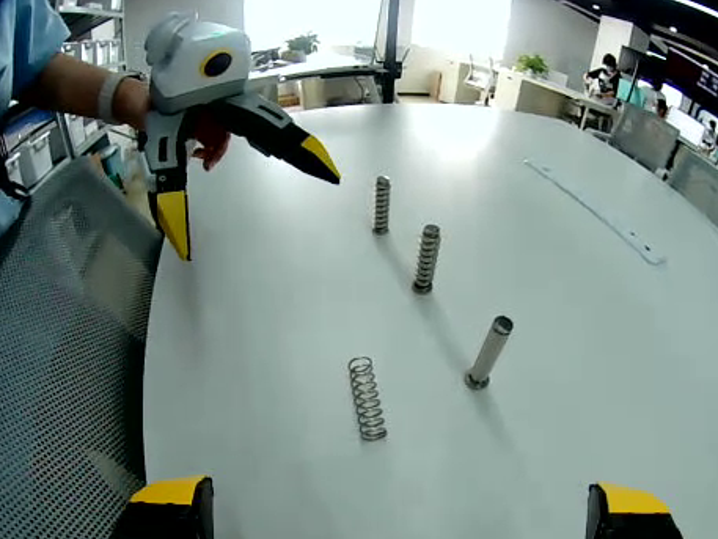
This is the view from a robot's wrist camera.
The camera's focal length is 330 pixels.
Of the spot at pixel x=651, y=143 and the spot at pixel x=545, y=398, which one is farther from the camera? Tell me briefly.
=> The spot at pixel x=651, y=143 sits farther back.
Estimate how far the spot at pixel x=582, y=106 lies from the spot at pixel x=505, y=52 in the physical scene. Tell me briefly.
=> My estimate is 1543 millimeters.
Give me the range from the camera to the spot at pixel x=599, y=216. Tell me briefly.
=> Approximately 404 millimeters.
Can you tell me whether the spot at pixel x=608, y=244 or the spot at pixel x=505, y=52 is closer to the camera? Tell me briefly.
=> The spot at pixel x=608, y=244 is closer.
Is the spot at pixel x=582, y=106 at a shallower depth than the spot at pixel x=418, y=112?
=> No.
